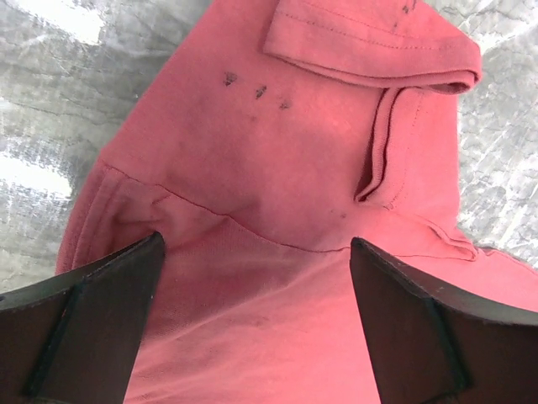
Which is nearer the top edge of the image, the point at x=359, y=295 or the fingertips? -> the fingertips
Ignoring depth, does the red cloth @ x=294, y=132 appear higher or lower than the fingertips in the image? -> higher
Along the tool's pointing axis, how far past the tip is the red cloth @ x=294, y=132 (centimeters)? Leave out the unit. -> 4.1
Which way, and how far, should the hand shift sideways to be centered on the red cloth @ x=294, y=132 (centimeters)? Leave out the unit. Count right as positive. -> 1.8
